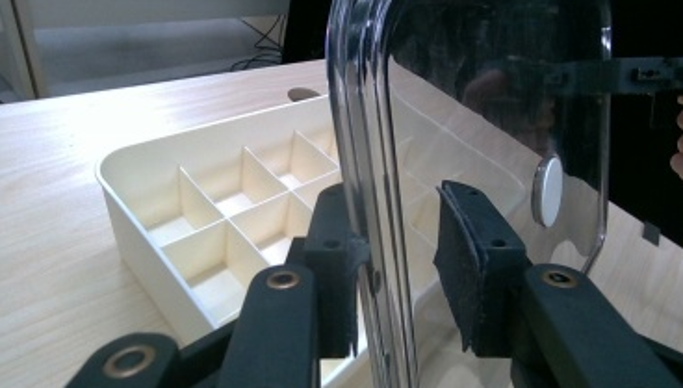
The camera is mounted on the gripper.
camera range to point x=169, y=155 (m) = 0.3
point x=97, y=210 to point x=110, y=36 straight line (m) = 1.7
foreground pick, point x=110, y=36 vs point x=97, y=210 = point x=97, y=210
